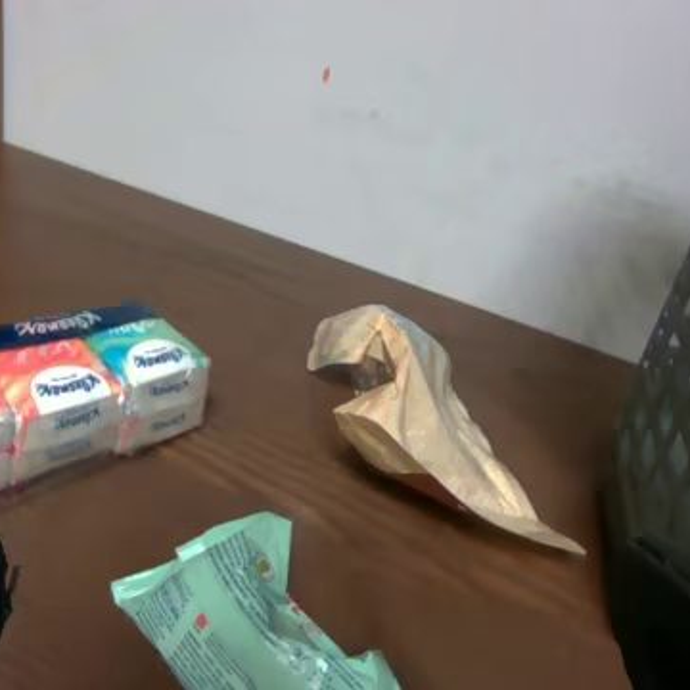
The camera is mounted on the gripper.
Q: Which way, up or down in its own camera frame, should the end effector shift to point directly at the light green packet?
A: down
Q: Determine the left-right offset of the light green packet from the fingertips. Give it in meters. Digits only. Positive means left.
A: 0.037
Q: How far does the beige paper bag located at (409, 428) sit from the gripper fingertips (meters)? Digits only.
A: 0.254
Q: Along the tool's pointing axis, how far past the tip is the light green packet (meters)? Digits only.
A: 0.098
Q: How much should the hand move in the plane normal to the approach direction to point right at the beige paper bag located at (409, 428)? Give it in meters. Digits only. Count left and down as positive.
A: -0.055, 0.119
